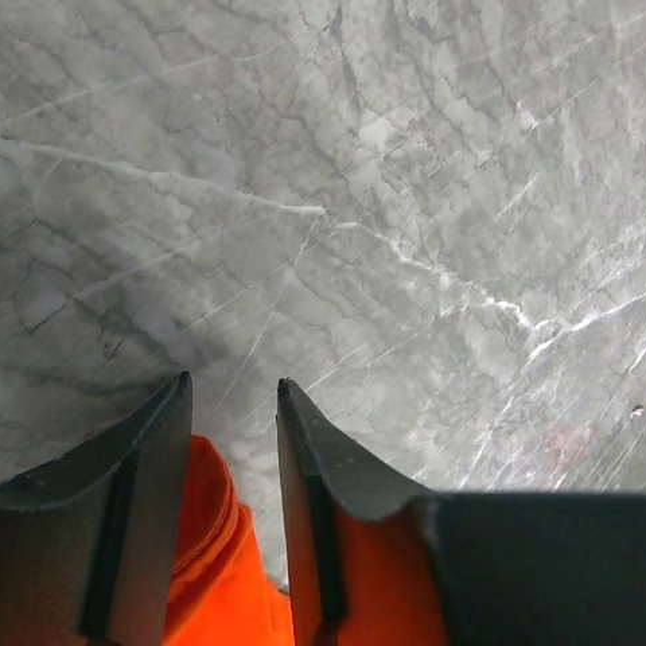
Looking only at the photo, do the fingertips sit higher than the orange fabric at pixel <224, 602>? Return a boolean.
true
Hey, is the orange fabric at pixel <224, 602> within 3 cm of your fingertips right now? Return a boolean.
false
